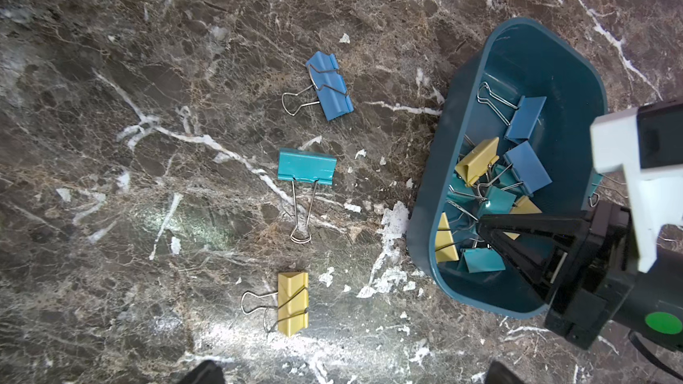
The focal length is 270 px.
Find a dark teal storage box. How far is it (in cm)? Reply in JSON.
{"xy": [528, 63], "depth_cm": 28.1}
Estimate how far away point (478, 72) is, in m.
0.227
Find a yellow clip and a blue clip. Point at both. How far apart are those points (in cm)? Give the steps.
Yellow clip: at (474, 165), depth ≈ 28.2 cm
Blue clip: at (525, 165), depth ≈ 29.7 cm
Gap in the image plane ≈ 6.3 cm
Depth gap = 29.7 − 28.2 = 1.5 cm
Distance = √(gap in the image plane² + depth gap²) = √(6.3² + 1.5²) = 6.5 cm
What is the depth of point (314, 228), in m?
0.262
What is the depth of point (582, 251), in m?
0.182
